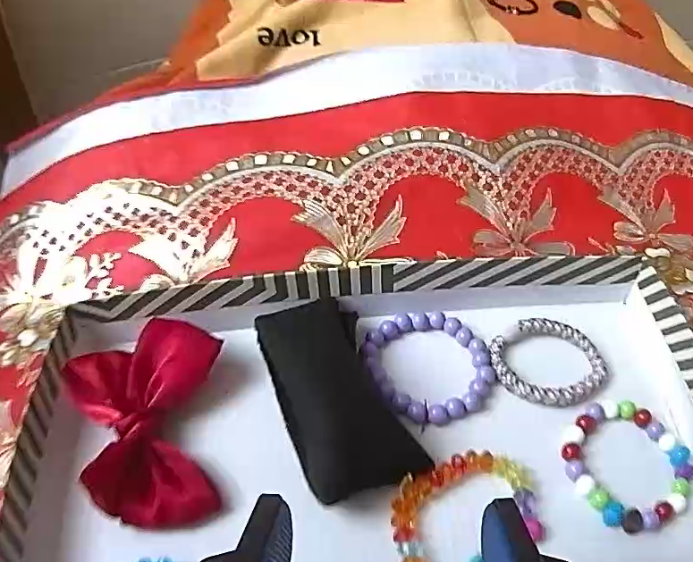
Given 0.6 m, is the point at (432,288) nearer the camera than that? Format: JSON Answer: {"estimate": true}
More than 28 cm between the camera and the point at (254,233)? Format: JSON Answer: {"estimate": true}
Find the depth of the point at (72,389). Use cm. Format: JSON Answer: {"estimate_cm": 24.5}
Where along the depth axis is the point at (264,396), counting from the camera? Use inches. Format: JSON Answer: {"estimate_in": 10.6}
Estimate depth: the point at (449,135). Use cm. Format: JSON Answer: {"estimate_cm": 38.1}
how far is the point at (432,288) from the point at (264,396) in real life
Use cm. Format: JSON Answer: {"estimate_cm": 10.5}
